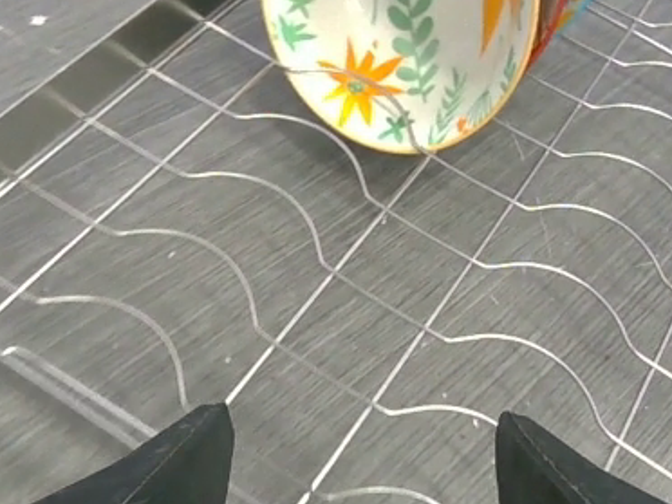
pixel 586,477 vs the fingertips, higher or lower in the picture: lower
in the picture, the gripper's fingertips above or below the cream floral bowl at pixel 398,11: below
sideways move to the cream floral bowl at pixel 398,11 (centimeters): right by 1.2
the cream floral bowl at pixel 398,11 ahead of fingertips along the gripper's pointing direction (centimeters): 21.2
